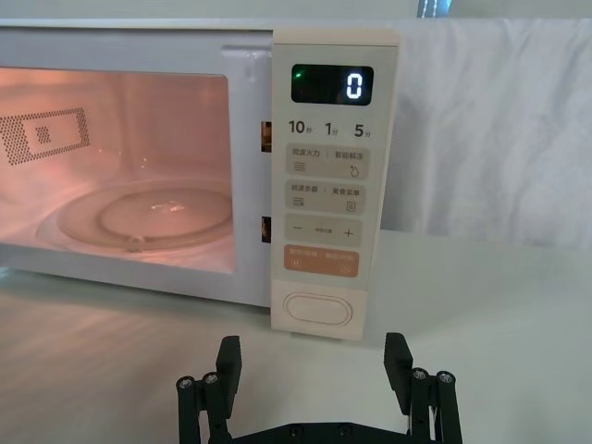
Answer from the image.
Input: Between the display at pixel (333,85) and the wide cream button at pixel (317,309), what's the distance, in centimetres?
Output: around 17.5 centimetres
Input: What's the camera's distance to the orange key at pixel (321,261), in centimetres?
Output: around 28.6 centimetres
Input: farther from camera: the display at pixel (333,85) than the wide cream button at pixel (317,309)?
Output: no
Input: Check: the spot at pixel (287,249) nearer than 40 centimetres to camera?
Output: yes
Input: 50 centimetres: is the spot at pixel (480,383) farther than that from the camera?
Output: no
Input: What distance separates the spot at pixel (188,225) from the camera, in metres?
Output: around 0.431 metres
